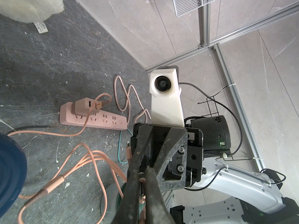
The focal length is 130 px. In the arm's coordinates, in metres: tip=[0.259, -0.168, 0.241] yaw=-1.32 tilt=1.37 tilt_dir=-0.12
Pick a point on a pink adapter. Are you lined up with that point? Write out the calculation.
Pink adapter: pixel (85, 108)
Going straight down, the gripper lands at: (4, 195)
Gap right in the image ≈ 0.028 m
Gap up in the image ≈ 0.138 m
Image right, in the arm's axes = (cos(yaw), sin(yaw)) = (cos(-1.32), sin(-1.32)) = (0.248, -0.969)
Image up, in the arm's axes = (-sin(yaw), cos(yaw)) = (0.969, 0.248)
Move = gap right × image right + gap up × image up = 0.028 × (0.248, -0.969) + 0.138 × (0.969, 0.248) = (0.141, 0.007) m
Target = tip + move = (0.259, -0.168) + (0.141, 0.007) = (0.400, -0.161) m
Length of the move = √(0.141² + 0.007²) = 0.141 m
Lined up (within 0.02 m)? 0.141 ≥ 0.02, so no
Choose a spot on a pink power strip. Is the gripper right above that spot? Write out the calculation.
Pink power strip: pixel (95, 118)
Going straight down, the gripper lands at: (4, 195)
Gap right in the image ≈ 0.089 m
Gap up in the image ≈ 0.163 m
Image right, in the arm's axes = (cos(yaw), sin(yaw)) = (cos(-1.32), sin(-1.32)) = (0.248, -0.969)
Image up, in the arm's axes = (-sin(yaw), cos(yaw)) = (0.969, 0.248)
Move = gap right × image right + gap up × image up = 0.089 × (0.248, -0.969) + 0.163 × (0.969, 0.248) = (0.180, -0.046) m
Target = tip + move = (0.259, -0.168) + (0.180, -0.046) = (0.439, -0.214) m
Length of the move = √(0.180² + (-0.046)²) = 0.186 m
Lined up (within 0.02 m)? 0.186 ≥ 0.02, so no
